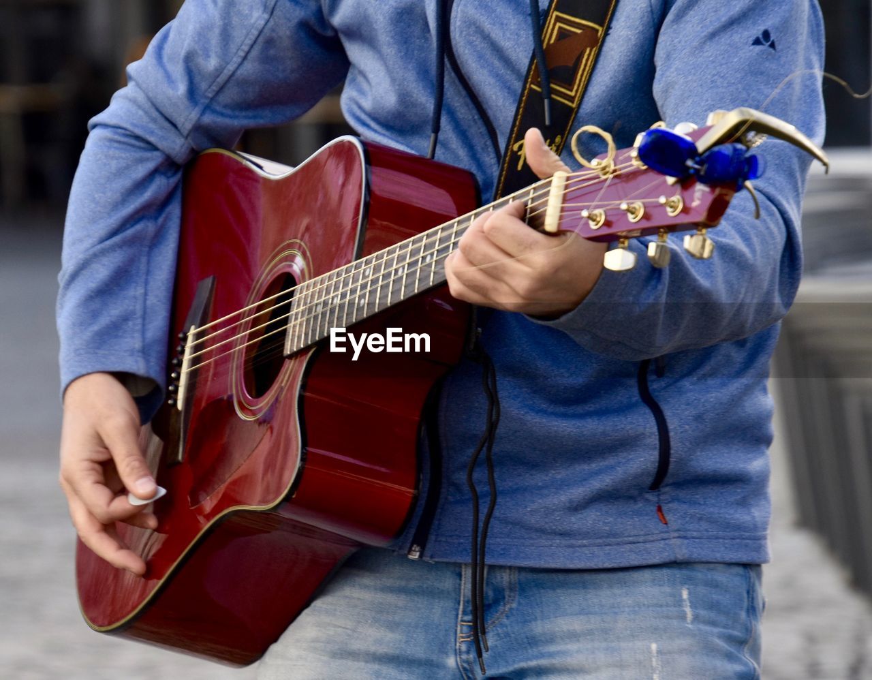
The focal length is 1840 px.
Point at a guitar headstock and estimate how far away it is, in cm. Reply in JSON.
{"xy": [665, 184], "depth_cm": 147.1}
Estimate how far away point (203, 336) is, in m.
2.12
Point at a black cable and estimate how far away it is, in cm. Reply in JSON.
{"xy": [491, 481], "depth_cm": 180.4}
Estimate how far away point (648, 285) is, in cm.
156.5
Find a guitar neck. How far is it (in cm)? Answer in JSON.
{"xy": [386, 276], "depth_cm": 176.4}
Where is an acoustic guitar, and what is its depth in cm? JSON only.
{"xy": [328, 412], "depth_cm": 181.7}
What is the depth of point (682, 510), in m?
1.76
